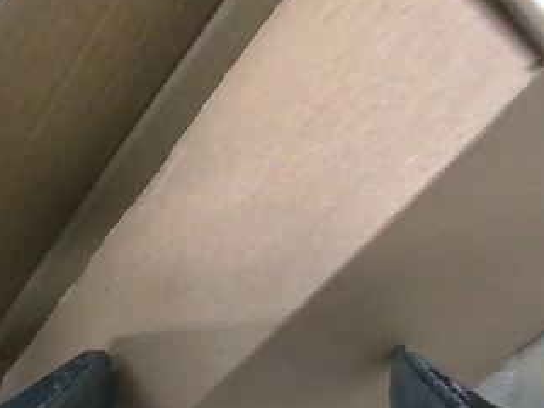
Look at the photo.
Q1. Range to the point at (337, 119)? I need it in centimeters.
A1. Approx. 11.5 cm

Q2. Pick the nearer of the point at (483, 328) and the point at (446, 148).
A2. The point at (446, 148)

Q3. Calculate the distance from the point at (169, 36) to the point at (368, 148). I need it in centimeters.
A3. Approx. 5.6 cm

